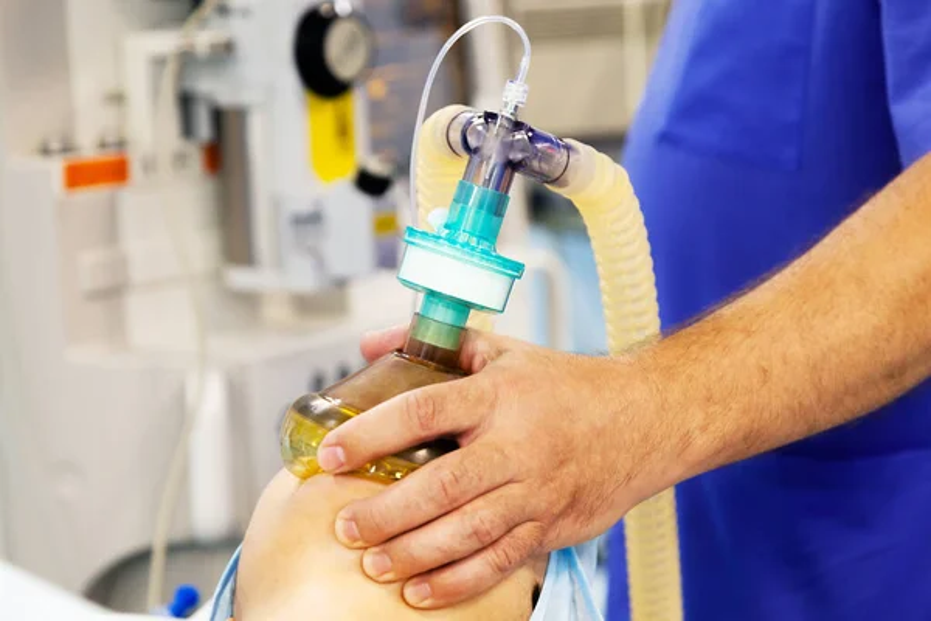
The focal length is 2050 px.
Input: Which one is more in the foreground, point (x=107, y=460) or point (x=484, y=281)?
Output: Point (x=484, y=281)
Input: the depth at the orange label at (x=96, y=173)?
Output: 1.97 meters
Input: From where this photo was taken, how far away is point (x=751, y=306)?
Output: 1.10 meters
Input: How distant is point (x=107, y=460) from the orange label at (x=96, y=173)?
Output: 0.28 meters
Input: So how far away from us is point (x=128, y=298) in this picture?
Output: 2.02 meters
Input: Distance of point (x=484, y=281) relative to point (x=128, y=298)?
Output: 1.07 meters
